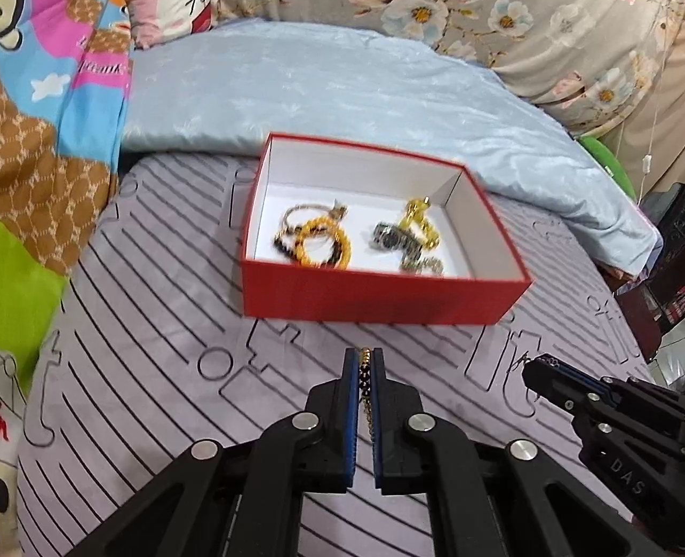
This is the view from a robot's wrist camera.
1. Is it the case that the light blue quilt at (337, 84) is closer to the camera than pixel (374, 226)?
nope
2. i need the depth for the watch at (390, 237)
No need to be exact. Tell me briefly.
I'd say 32 centimeters.
3. nearer the camera? pixel (160, 37) or pixel (596, 355)
Tell me briefly.
I'd say pixel (596, 355).
4. closest to cam between the grey striped mat at (149, 379) and pixel (375, 331)? Tell me briefly.
The grey striped mat at (149, 379), by the look of it.
5. How far does the camera sit from the red box at (384, 292)? No need to be exact. Tell me briefly.
It's roughly 23 centimeters from the lens.
6. distance camera pixel (269, 438)
No need to be exact. Tell me briefly.
I'd estimate 7 centimeters.
7. What's the camera depth reading for pixel (157, 259)? No need to be exact. Tell me briefly.
Somewhere near 25 centimeters.
8. please estimate depth for pixel (238, 45)
No need to be exact. Tell me briefly.
Close to 61 centimeters.
